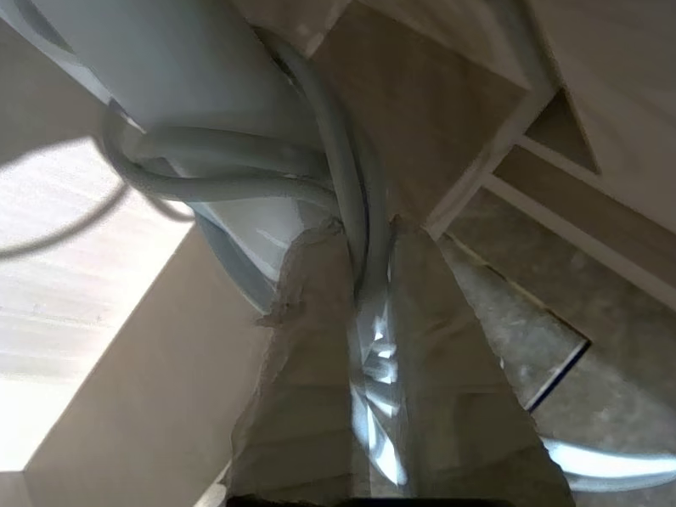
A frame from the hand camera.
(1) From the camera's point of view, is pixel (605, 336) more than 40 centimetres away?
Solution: no
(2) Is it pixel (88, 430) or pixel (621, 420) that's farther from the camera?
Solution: pixel (88, 430)
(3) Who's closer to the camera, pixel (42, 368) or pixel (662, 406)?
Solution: pixel (662, 406)
